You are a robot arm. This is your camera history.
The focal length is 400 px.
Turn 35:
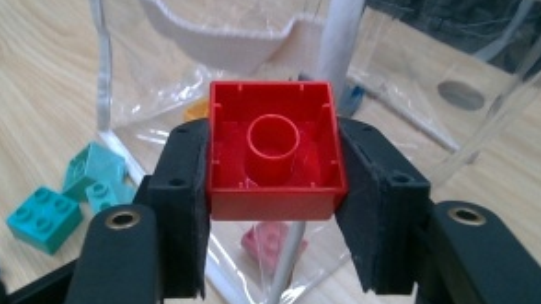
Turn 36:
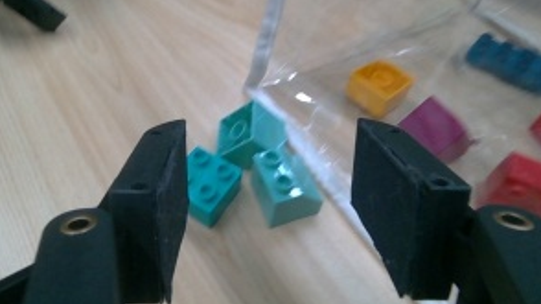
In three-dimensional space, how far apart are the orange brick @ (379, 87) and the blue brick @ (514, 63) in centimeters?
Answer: approx 12.5 cm
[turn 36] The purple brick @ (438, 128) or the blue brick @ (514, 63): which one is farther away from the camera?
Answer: The blue brick is farther.
